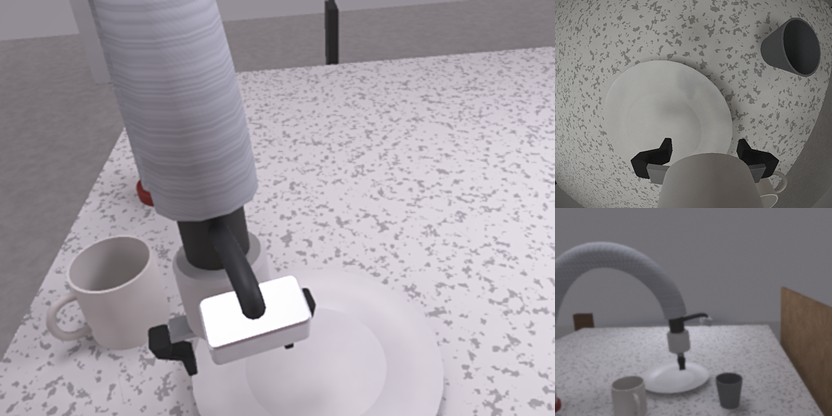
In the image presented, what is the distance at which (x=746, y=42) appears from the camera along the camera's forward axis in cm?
18.1

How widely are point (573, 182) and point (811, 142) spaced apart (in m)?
2.320

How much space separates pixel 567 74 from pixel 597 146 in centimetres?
19.8

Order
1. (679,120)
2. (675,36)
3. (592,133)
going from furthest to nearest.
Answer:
(592,133)
(679,120)
(675,36)

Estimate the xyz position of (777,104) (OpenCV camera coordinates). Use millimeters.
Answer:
(156, 1, 205)

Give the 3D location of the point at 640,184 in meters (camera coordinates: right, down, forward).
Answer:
(-0.143, 0.215, 0.277)

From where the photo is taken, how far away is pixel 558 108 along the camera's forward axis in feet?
0.771

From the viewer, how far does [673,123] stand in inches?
8.60

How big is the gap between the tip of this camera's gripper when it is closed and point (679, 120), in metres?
0.089

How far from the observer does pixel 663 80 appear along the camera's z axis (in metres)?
0.193

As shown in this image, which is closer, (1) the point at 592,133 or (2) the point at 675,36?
(2) the point at 675,36

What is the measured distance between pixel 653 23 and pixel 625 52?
70 mm

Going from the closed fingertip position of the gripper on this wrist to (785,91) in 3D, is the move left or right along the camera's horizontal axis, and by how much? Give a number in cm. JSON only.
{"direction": "right", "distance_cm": 16.0}

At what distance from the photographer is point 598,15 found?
171 mm

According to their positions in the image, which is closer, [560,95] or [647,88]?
[647,88]

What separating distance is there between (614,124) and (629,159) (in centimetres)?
8.4

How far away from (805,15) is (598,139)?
0.550 metres

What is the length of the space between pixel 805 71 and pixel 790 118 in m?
0.125

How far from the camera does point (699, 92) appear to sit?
195 millimetres

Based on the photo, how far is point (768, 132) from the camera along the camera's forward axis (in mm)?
221

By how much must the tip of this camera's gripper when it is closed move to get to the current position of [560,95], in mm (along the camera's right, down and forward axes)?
(-389, -73, 84)

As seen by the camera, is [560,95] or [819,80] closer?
[819,80]

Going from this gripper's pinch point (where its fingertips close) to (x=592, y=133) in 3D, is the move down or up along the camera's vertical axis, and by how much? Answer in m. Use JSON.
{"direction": "down", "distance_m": 0.024}

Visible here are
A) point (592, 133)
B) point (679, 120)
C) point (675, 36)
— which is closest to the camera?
point (675, 36)

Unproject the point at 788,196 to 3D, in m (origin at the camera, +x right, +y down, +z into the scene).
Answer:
(1.762, 1.740, 1.478)

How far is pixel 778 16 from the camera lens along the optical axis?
161 millimetres

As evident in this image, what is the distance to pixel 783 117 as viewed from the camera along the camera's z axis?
211mm
